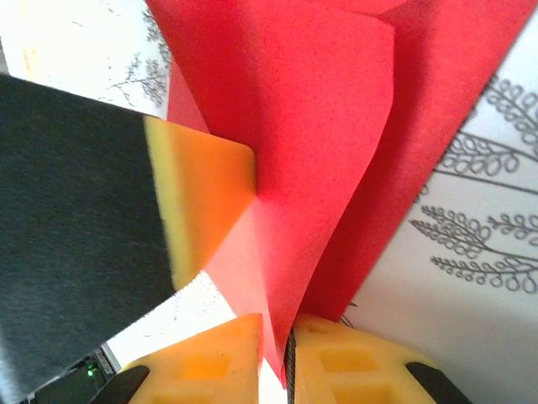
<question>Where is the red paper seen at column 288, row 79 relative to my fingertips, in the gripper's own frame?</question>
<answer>0.3 centimetres to the right / 6.5 centimetres up / 1.0 centimetres forward.</answer>
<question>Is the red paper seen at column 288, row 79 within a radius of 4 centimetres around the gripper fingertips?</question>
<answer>No.</answer>
